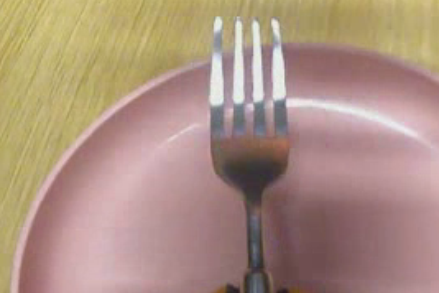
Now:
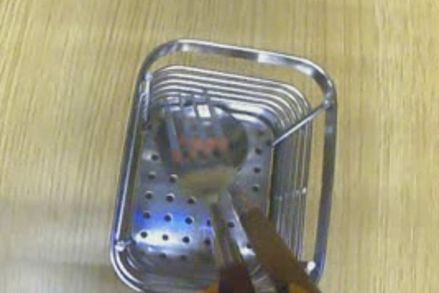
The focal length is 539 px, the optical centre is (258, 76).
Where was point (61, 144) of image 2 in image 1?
out of view
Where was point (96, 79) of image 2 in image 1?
out of view
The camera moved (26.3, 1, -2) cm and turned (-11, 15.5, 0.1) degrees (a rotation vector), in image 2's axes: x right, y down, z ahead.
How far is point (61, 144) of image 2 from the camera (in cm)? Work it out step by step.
In image 1: out of view, so can't triangulate
Depth ~ 26.9 cm
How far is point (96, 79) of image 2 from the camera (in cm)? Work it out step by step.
In image 1: out of view, so can't triangulate
Depth ~ 28.5 cm
